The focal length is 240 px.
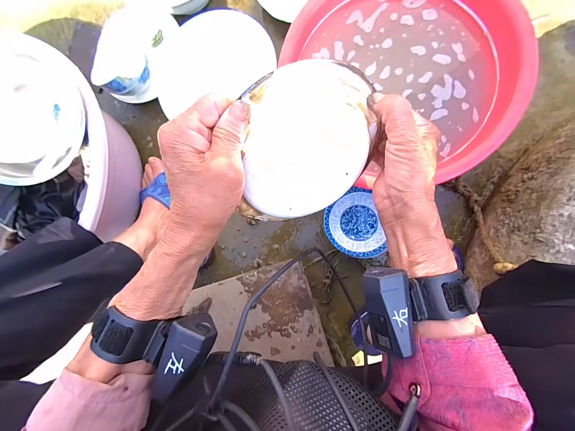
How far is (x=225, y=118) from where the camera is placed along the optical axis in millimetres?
176

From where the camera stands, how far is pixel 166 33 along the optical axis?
18.23 inches

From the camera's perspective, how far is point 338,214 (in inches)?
17.06

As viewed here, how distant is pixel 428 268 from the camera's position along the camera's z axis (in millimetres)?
210

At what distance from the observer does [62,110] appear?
39.0 centimetres

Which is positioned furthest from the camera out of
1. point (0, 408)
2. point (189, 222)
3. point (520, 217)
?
point (520, 217)

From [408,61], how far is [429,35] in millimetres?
48

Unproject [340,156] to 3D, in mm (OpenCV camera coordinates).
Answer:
(51, -57, 233)

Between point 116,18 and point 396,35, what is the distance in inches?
20.71

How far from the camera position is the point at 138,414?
0.210m

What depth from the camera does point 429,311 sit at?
20.7cm

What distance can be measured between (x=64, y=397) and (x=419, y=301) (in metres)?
0.284

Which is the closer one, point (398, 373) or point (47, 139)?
point (398, 373)

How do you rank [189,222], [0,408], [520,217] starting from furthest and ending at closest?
1. [520,217]
2. [0,408]
3. [189,222]

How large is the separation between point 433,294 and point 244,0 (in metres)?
0.623

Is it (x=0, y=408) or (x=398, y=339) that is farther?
(x=0, y=408)

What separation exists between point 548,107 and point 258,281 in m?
0.574

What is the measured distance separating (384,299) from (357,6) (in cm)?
44.6

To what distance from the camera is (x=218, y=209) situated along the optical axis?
0.173 metres

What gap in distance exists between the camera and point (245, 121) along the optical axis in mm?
180

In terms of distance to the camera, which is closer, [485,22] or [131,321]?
[131,321]

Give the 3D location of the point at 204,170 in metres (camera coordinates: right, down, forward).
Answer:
(-0.055, -0.030, 0.162)

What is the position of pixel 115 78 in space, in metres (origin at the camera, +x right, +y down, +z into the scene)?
(-0.305, -0.243, 0.434)
